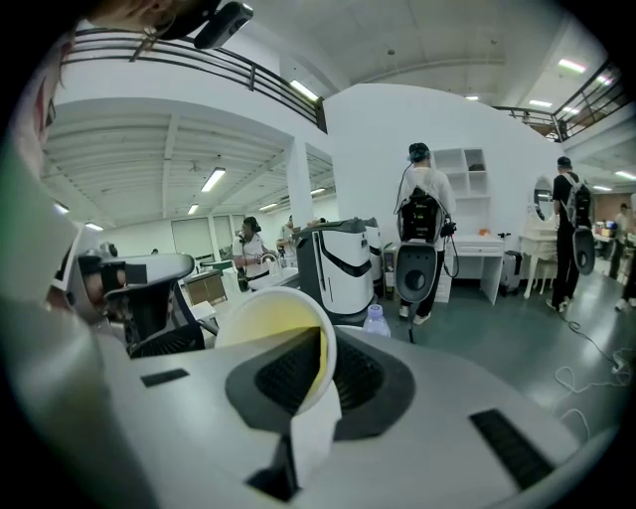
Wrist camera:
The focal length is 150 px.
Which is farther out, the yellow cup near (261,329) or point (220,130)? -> point (220,130)
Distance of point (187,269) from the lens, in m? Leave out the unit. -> 0.131
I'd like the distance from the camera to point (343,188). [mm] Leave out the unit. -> 2421
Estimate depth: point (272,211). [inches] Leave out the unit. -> 206.1
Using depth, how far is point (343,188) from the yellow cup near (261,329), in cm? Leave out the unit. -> 261.0
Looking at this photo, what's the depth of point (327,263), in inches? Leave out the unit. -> 49.3
